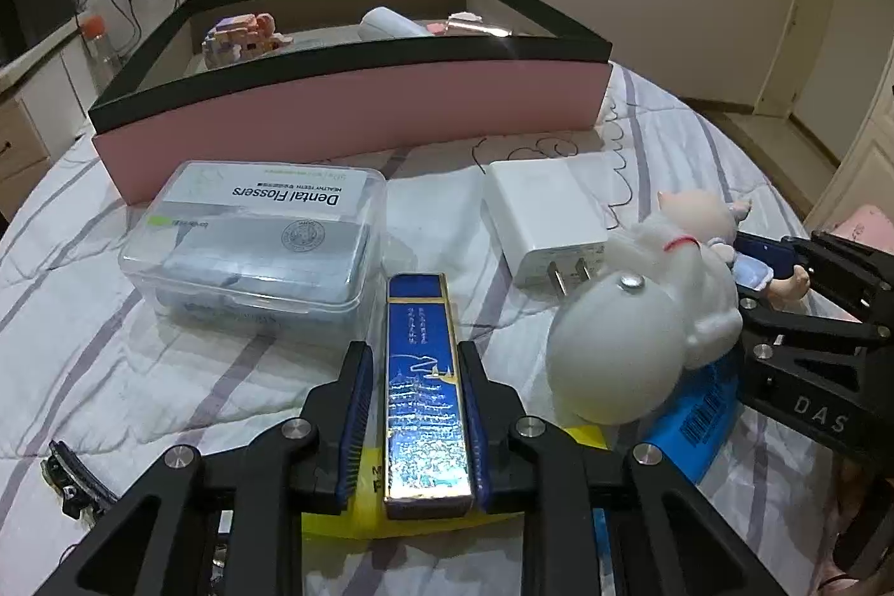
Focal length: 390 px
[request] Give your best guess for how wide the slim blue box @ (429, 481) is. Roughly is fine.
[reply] Approx. 2 cm
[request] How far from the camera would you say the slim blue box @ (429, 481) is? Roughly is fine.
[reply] Approx. 8 cm
